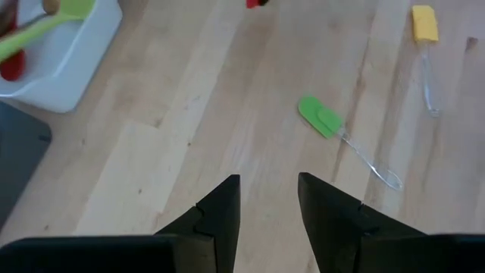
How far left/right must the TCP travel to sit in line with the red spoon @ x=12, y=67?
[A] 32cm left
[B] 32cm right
A
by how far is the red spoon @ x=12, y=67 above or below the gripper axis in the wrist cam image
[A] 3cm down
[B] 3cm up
B
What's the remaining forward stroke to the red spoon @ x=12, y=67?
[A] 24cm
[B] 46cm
A
